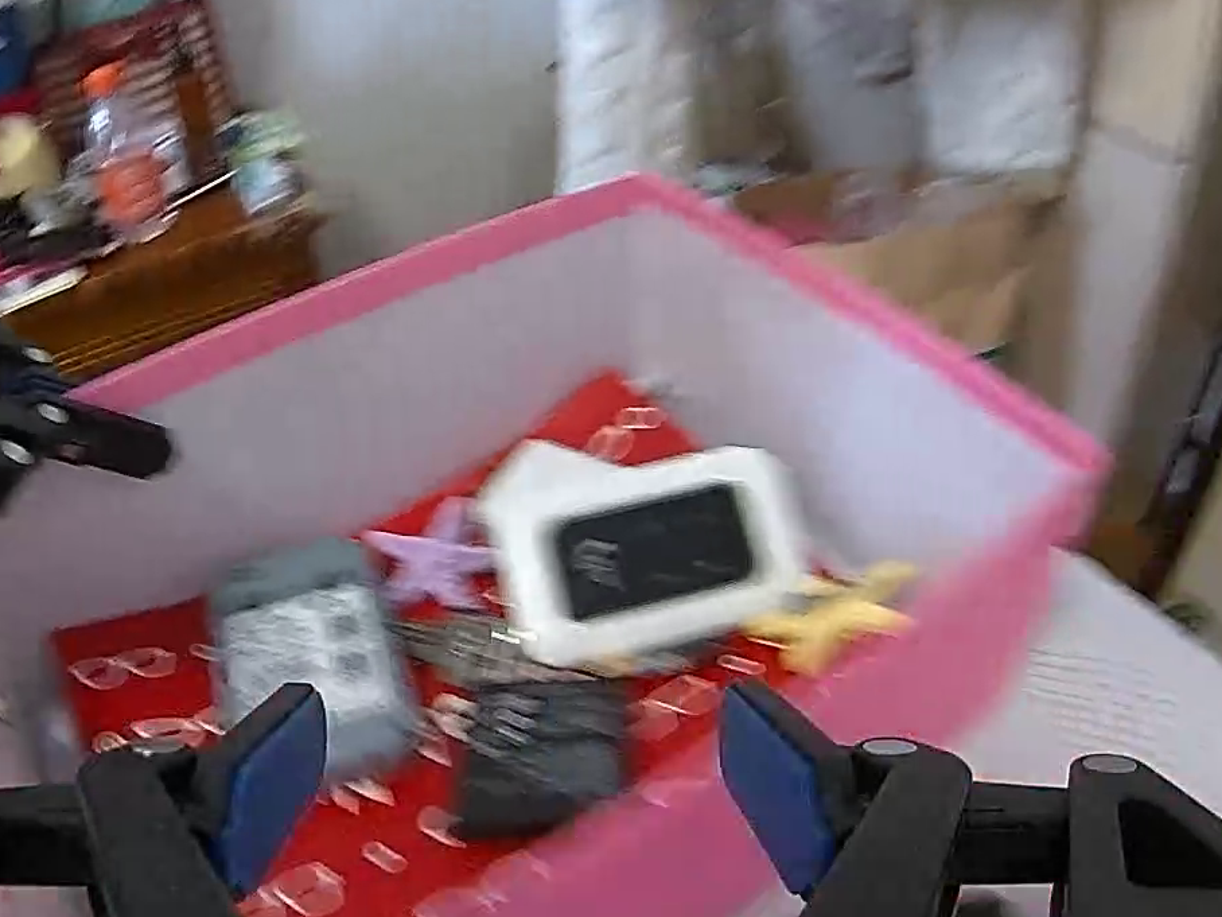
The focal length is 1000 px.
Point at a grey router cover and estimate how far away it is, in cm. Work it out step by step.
Pixel: (307, 651)
Opposite edges: (217, 692), (394, 643)
Apparent size = √((394 − 217)² + (692 − 643)²) = 184 px
Actual size ≈ 6.0 cm
Distance from the camera = focal length × actual size / apparent size = 1000 × 6.0 / 184 = 32.6 cm
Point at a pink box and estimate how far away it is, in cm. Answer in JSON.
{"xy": [816, 294], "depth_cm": 30.0}
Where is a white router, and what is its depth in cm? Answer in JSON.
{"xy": [648, 550], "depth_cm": 31.9}
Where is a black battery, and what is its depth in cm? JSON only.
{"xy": [540, 752], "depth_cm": 27.3}
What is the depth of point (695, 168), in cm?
83.5
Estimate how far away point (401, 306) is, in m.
0.329
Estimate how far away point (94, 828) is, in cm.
7.8
